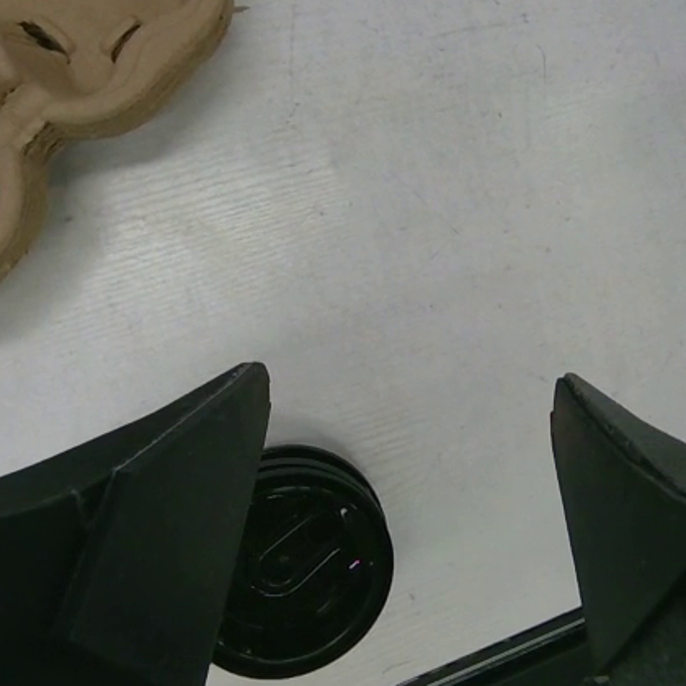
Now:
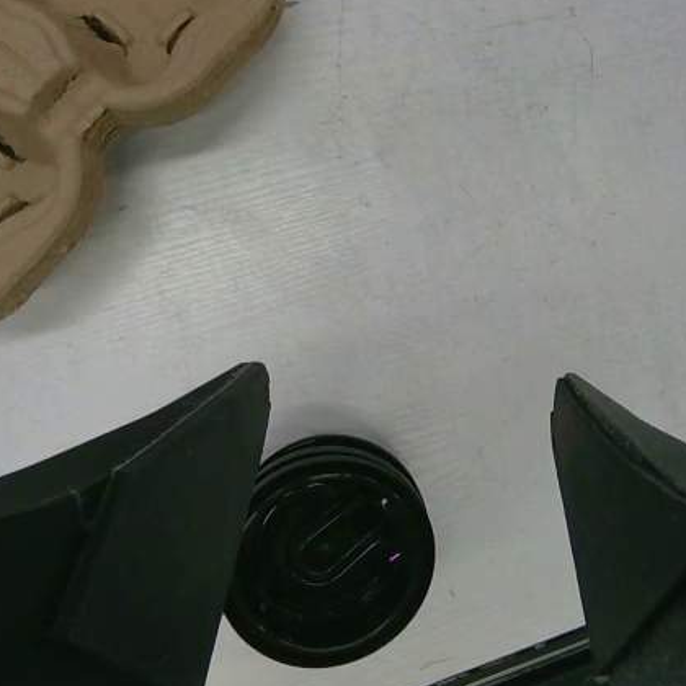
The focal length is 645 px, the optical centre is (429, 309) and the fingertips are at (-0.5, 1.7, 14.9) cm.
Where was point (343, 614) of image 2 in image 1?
[302, 625]
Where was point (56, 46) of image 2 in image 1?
out of view
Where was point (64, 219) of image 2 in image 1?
[5, 237]
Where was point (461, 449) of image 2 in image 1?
[419, 455]
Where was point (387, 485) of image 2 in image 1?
[345, 496]
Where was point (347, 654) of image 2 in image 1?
[306, 664]
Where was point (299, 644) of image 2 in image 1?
[258, 656]
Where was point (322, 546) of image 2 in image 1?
[281, 557]
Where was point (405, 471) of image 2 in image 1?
[363, 479]
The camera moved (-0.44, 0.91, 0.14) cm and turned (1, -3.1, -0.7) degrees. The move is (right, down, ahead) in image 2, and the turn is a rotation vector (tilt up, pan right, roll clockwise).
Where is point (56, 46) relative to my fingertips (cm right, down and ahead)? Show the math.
Same point in image 1: out of view, so can't triangulate
Estimated depth ≈ 23.0 cm
Right of the camera ≈ -13.5 cm
Down from the camera ≈ -9.5 cm
From the fingertips = (right, down, depth) − fingertips = (-13.5, -9.5, 23.0) − (-0.5, 1.7, 14.9) = (-13.0, -11.2, 8.1) cm
Would closing now pinch that exact spot? no
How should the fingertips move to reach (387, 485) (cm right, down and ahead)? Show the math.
Same point in image 1: (345, 496)
Lens distortion: small
Corrected for the turn = (345, 496) rotated by (-1, 3.1, 0.7) degrees = (378, 506)
Parallax in y = 506 − 485 = 21 px
Pixels from centre = 506 − 309 = 197 px
Depth = (focal length × move down − pixels from centre × move ahead) / parallax = (645 × 0.91 − 197 × 0.14) / 21 = (586.95 − 27.58) / 21 = 559.37 / 21 = 26.6 cm
Right of the camera = (x − centre x) × depth / focal length = (387 − 429) × 26.6 / 645 = -1.7 cm
Down from the camera = (y − centre y) × depth / focal length = (485 − 309) × 26.6 / 645 = 7.3 cm
From the fingertips = (right, down, depth) − fingertips = (-1.7, 7.3, 26.6) − (-0.5, 1.7, 14.9) = (-1.2, 5.6, 11.7) cm
Would closing now pinch that exact spot? no
